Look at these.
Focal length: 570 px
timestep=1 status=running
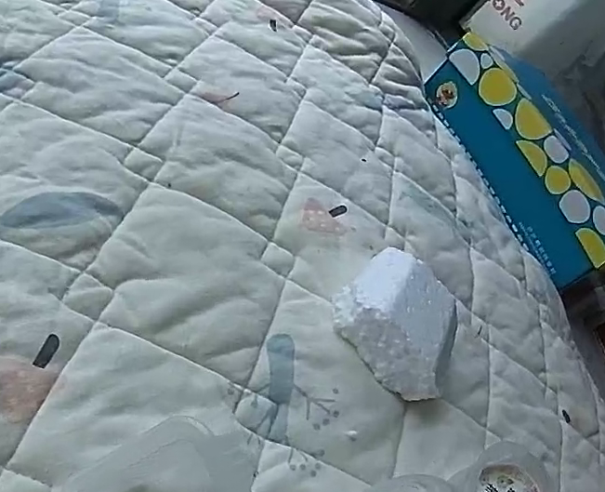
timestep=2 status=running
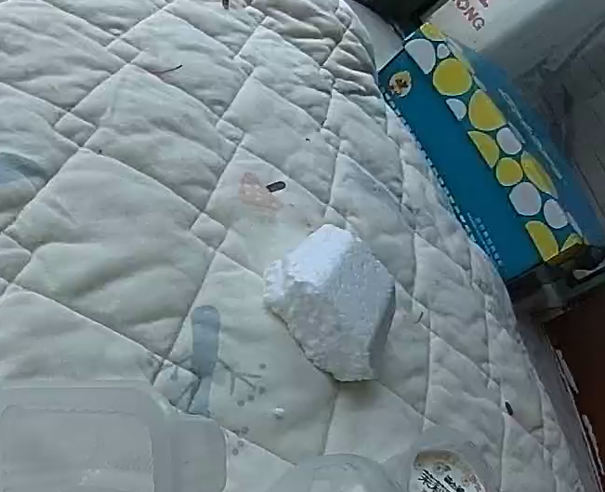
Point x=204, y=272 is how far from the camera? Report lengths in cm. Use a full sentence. The camera's distance to point x=204, y=272 comes out to 23.5 centimeters.
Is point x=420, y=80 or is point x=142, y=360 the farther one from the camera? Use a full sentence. For point x=420, y=80 versus point x=142, y=360, the deeper object is point x=420, y=80.
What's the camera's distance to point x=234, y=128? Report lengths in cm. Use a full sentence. The camera sees point x=234, y=128 at a depth of 31.2 centimeters.
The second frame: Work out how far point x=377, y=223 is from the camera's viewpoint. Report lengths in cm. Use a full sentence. Measured from the camera, point x=377, y=223 is 35.5 centimeters away.
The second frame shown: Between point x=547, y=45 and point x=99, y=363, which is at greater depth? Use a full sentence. Between point x=547, y=45 and point x=99, y=363, the object deeper in the scene is point x=547, y=45.
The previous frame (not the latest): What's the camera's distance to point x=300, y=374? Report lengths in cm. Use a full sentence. Point x=300, y=374 appears at a camera distance of 23.2 centimeters.
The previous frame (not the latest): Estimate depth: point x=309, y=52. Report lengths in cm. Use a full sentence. The z-distance from the camera to point x=309, y=52 is 41.9 centimeters.
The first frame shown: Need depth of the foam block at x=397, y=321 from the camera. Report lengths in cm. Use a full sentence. The foam block at x=397, y=321 lies at roughly 24.2 centimeters from the camera.
